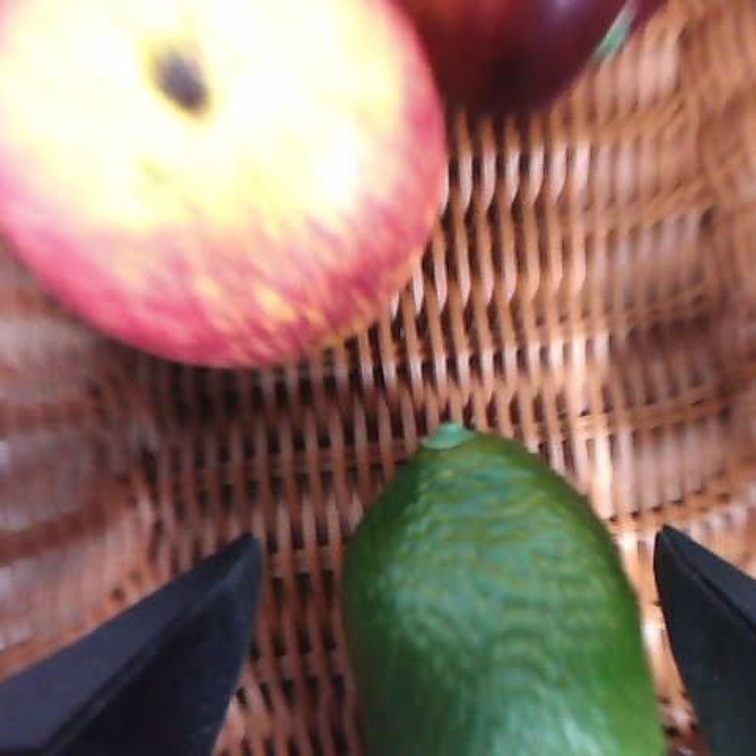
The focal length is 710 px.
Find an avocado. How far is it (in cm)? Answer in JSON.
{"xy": [489, 616], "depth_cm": 10.9}
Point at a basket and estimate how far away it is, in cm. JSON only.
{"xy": [607, 363], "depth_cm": 16.5}
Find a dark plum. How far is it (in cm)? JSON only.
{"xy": [512, 38], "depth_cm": 12.1}
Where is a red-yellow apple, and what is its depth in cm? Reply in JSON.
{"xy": [199, 175], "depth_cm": 9.5}
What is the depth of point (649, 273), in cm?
16.5
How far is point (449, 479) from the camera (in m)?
0.122
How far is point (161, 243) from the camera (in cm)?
9.7
